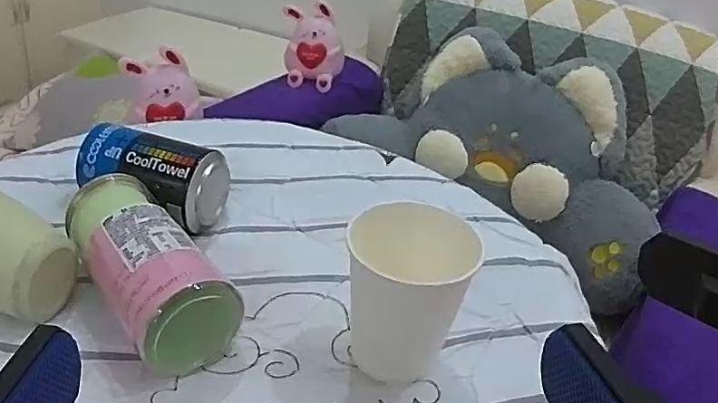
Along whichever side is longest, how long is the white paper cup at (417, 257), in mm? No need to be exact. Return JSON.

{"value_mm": 101}

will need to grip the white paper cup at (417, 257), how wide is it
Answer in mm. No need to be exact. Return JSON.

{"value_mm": 58}

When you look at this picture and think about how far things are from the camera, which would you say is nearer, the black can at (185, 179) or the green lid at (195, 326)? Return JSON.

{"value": "green lid"}

